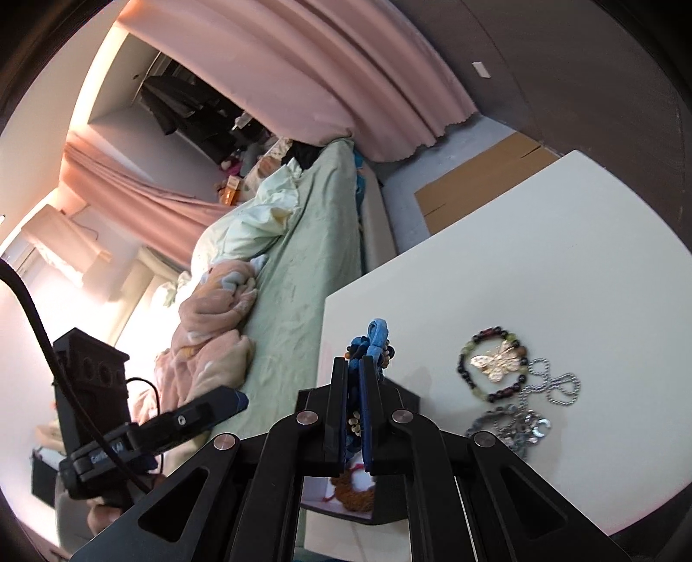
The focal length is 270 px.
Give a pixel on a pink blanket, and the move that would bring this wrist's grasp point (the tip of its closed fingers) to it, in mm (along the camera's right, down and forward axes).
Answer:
(212, 329), offset (-310, 35, 410)

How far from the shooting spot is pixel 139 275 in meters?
1.848

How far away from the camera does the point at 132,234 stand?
174.2cm

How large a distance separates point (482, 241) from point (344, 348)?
0.692 ft

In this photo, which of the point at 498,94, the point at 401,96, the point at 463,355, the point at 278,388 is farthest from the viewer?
the point at 401,96

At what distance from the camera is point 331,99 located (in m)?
1.158

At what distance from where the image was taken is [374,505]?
137 millimetres

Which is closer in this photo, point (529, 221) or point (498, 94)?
point (529, 221)

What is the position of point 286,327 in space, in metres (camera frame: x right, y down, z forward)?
(-0.112, 0.054, 0.461)

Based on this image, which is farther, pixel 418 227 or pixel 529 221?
pixel 418 227

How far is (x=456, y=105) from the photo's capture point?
1.160 metres

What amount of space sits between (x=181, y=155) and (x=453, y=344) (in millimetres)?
2692

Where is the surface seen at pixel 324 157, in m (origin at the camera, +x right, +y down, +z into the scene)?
(-0.122, -0.660, 1.127)

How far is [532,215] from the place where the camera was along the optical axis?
0.229 meters

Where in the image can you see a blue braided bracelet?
(374, 342)

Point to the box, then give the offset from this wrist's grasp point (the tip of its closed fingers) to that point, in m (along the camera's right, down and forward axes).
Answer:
[389,497], offset (0.027, 0.105, 0.018)

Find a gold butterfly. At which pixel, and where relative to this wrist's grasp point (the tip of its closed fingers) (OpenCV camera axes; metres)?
(495, 363), offset (0.117, 0.017, 0.059)

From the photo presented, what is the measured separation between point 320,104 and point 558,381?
60.21 inches

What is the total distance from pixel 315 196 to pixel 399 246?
462 millimetres

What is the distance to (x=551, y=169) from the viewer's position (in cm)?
22.9

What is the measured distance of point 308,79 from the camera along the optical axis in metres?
1.073
